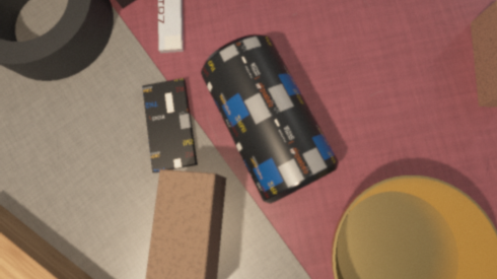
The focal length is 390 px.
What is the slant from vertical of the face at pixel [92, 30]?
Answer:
About 0 deg
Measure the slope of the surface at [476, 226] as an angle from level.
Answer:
About 81 deg
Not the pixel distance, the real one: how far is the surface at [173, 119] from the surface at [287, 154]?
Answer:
About 11.6 cm
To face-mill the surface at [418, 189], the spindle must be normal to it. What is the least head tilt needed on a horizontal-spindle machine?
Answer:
About 15 deg
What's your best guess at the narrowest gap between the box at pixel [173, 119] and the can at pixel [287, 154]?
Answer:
About 2.4 cm
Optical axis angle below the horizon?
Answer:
About 81 deg
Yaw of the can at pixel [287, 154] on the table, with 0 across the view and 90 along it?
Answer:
About 64 deg
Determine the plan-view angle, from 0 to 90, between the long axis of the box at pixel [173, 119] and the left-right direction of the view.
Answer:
About 80 deg
